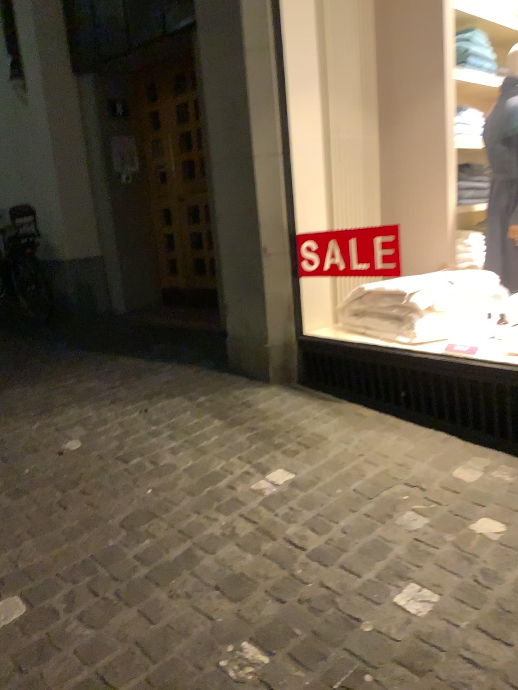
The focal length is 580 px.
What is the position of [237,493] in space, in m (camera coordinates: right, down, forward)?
(-0.08, 0.62, 2.29)

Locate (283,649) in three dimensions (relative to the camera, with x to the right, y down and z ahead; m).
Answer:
(0.07, 0.83, 1.52)

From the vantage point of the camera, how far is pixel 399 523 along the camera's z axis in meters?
2.03

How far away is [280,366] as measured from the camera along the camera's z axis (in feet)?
11.2

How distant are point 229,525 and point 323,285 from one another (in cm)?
173

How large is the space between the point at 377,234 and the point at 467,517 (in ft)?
4.85

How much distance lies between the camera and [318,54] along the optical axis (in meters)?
3.33

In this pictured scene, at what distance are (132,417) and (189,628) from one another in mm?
1606

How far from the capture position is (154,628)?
162cm

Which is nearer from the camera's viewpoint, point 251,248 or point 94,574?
point 94,574

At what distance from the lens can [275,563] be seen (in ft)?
6.09

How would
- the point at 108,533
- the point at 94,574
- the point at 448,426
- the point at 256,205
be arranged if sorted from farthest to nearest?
the point at 256,205 > the point at 448,426 > the point at 108,533 > the point at 94,574

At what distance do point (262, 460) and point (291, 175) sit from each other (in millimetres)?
1634

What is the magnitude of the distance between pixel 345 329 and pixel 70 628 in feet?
7.02

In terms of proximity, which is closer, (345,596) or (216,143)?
(345,596)

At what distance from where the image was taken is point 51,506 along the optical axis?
228 centimetres

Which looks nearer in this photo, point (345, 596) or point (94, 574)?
point (345, 596)

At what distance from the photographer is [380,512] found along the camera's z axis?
2.10 m

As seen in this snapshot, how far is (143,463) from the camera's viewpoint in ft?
8.48

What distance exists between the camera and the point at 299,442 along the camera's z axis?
2.69 m

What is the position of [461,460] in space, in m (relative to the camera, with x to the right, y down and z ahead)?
(0.86, 0.52, 2.44)

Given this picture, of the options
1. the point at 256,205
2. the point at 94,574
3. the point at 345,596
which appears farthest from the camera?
the point at 256,205

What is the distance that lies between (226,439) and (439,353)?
109cm
